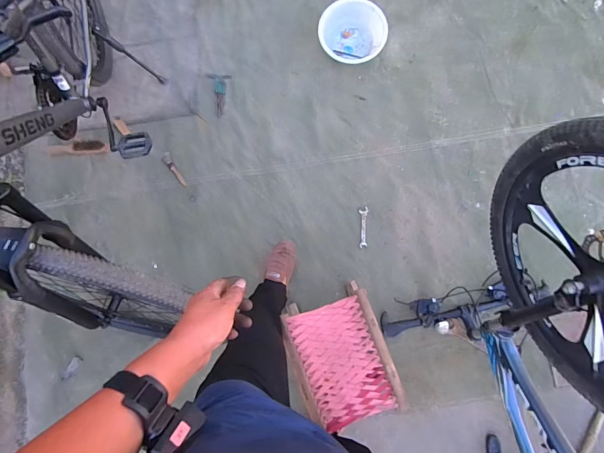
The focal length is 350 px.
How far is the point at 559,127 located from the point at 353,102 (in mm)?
831

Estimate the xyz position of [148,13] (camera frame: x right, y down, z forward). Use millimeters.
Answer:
(-611, -852, 1385)

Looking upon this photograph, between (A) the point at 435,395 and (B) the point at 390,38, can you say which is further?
(B) the point at 390,38

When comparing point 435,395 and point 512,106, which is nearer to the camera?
point 435,395

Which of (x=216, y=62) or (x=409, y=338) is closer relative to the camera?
(x=409, y=338)

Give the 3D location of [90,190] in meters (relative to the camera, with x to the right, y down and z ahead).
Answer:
(-0.792, -0.136, 1.312)

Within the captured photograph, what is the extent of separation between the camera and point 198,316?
426 mm

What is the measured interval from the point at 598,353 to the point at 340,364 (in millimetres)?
532

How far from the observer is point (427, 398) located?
45.88 inches

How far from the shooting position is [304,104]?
1298mm

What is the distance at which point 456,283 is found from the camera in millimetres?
1185

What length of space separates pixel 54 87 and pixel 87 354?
0.887 metres

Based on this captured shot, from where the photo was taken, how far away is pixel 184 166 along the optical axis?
4.272ft

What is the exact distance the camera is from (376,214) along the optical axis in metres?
1.248

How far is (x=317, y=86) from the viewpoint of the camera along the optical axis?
4.299 ft

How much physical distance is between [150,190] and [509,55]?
1449mm

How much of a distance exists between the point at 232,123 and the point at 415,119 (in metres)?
0.689

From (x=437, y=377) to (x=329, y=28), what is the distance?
51.36 inches

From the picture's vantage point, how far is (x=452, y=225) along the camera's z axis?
1.217 m

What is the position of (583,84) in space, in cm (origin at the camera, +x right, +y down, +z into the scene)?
(105.6, -53.3, 128.3)

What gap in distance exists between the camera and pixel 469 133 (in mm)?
1283
